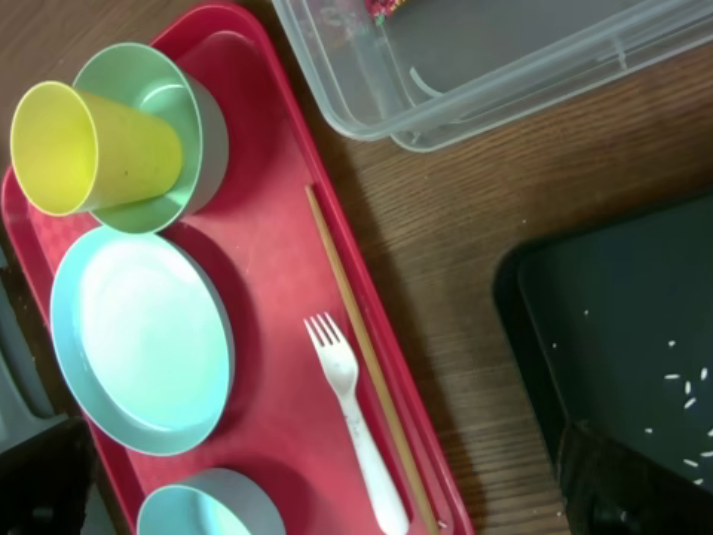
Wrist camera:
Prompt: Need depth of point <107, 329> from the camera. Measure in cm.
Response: About 39.0 centimetres

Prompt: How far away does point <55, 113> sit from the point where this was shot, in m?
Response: About 0.279 metres

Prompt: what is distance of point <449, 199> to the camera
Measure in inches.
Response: About 11.0 inches

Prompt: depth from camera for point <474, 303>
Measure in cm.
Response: About 28.5 centimetres

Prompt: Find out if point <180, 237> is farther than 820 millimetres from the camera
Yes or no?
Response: No

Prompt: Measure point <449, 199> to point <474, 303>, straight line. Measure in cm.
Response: About 6.2 centimetres

